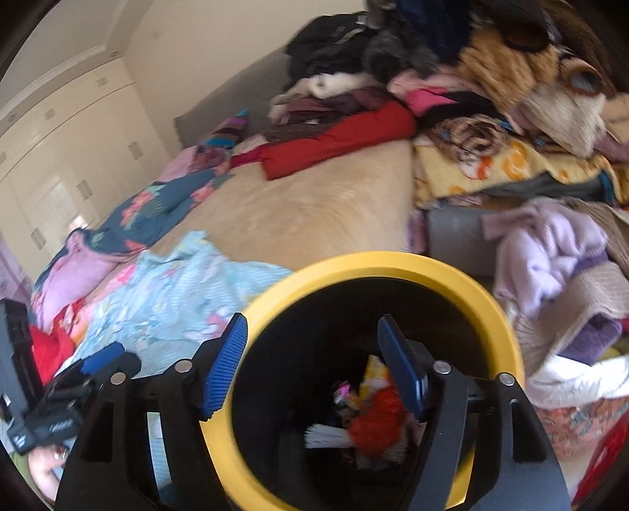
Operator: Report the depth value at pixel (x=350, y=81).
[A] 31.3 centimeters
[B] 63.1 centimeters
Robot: B
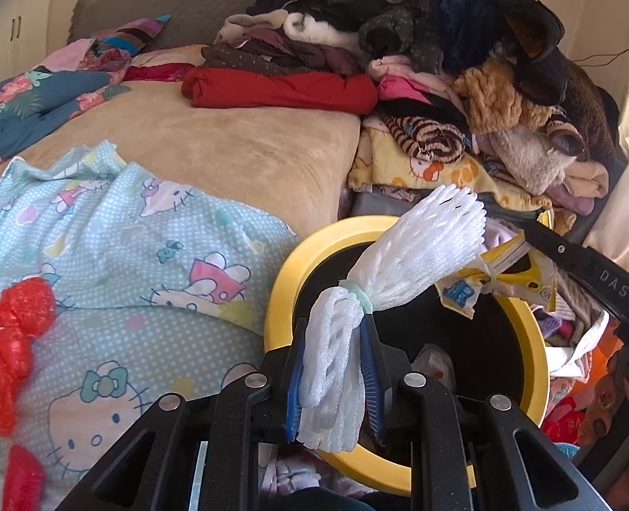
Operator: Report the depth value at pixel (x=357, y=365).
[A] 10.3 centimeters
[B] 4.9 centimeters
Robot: A
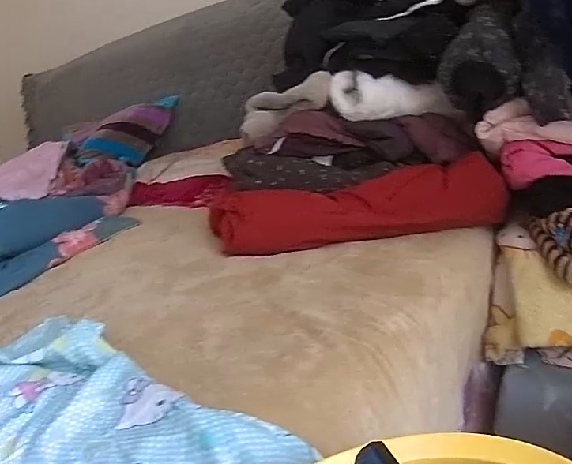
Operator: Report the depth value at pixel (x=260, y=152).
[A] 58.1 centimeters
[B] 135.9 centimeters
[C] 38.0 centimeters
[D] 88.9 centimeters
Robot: D
